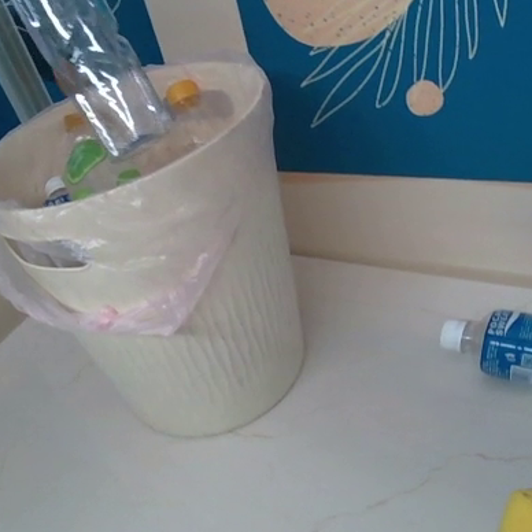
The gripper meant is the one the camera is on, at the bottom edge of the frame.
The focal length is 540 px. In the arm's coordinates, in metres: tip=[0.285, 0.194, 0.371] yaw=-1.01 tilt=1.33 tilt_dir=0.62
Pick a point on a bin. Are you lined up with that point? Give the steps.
Bin: at (202, 335)
Where the gripper would land if lowered vertically: below the picture
Error right in the picture ≈ -0.079 m
Error up in the picture ≈ 0.287 m
Picture right, in the arm's axes = (cos(yaw), sin(yaw)) = (cos(-1.01), sin(-1.01)) = (0.532, -0.847)
Picture up, in the arm's axes = (-sin(yaw), cos(yaw)) = (0.847, 0.532)
Move = error right * picture right + error up * picture up = -0.079 * (0.532, -0.847) + 0.287 * (0.847, 0.532) = (0.201, 0.220) m
Target = tip + move = (0.285, 0.194) + (0.201, 0.220) = (0.486, 0.414) m
Distance to move = sqrt(0.201^2 + 0.220^2) = 0.298 m
Lined up (within 0.02 m)? 0.298 >= 0.02, so no
